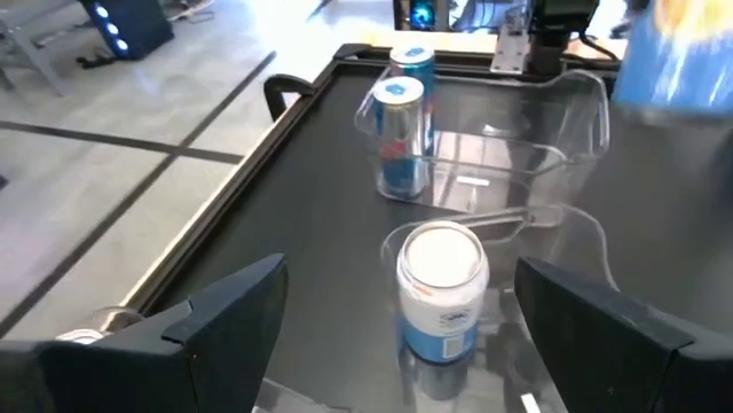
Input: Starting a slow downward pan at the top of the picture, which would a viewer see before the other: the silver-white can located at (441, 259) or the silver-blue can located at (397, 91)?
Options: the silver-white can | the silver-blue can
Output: the silver-blue can
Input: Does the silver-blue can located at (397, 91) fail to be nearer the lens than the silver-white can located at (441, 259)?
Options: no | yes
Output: yes
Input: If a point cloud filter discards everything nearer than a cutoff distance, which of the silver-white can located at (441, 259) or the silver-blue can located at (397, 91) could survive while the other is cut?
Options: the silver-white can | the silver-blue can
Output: the silver-blue can
